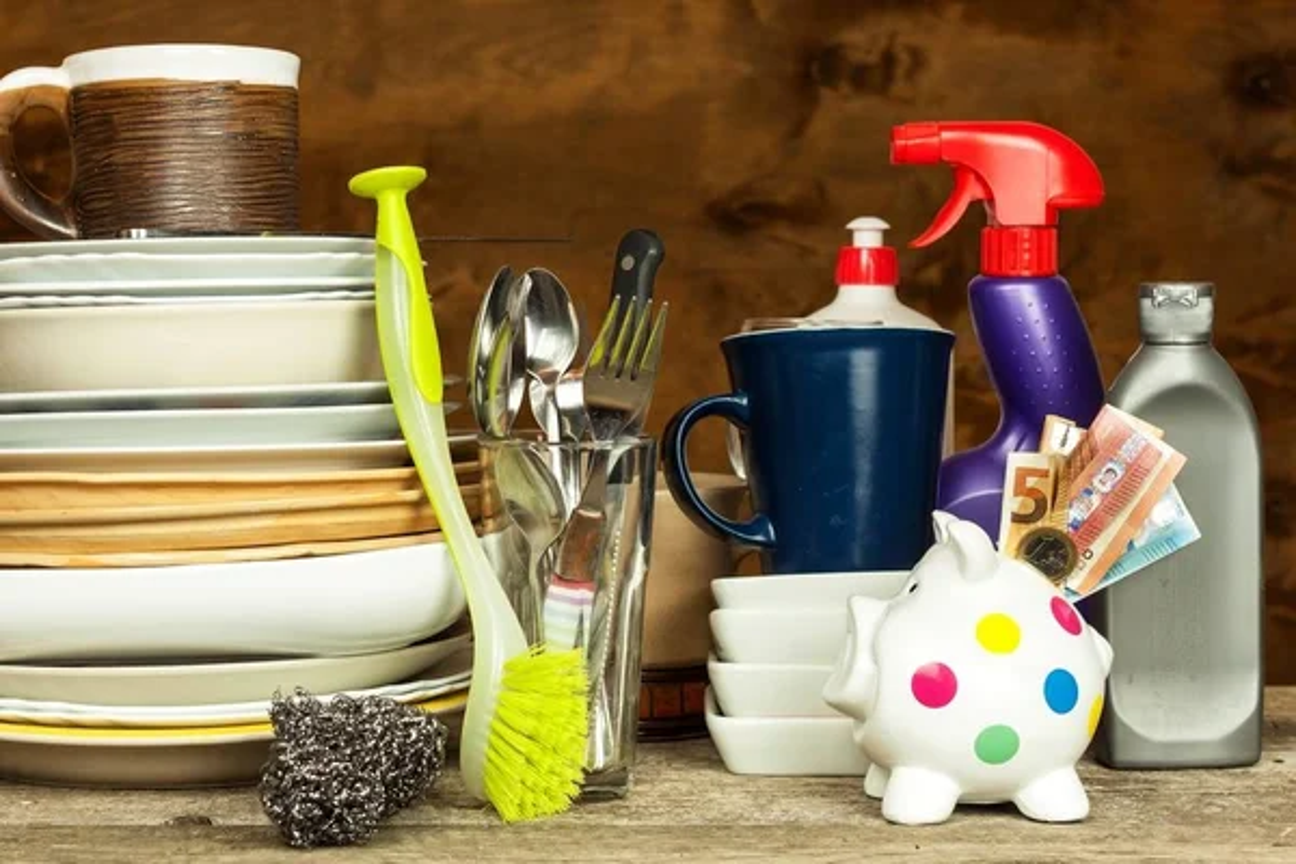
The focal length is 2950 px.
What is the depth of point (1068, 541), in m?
1.232
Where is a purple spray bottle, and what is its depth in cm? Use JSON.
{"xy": [1014, 288], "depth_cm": 128.7}
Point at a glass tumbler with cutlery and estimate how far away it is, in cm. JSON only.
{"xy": [575, 478], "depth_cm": 119.7}
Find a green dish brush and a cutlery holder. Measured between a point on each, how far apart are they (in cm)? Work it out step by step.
Green dish brush: pixel (506, 672), depth ≈ 118.1 cm
Cutlery holder: pixel (579, 571), depth ≈ 119.6 cm
Offset across the image ≈ 4.9 cm
Depth offset = 119.6 - 118.1 = 1.5 cm
Total distance = √(offset across the image² + depth offset²) = √(4.9² + 1.5²) = 5.1 cm
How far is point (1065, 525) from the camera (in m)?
1.232
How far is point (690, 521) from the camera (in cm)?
130.8
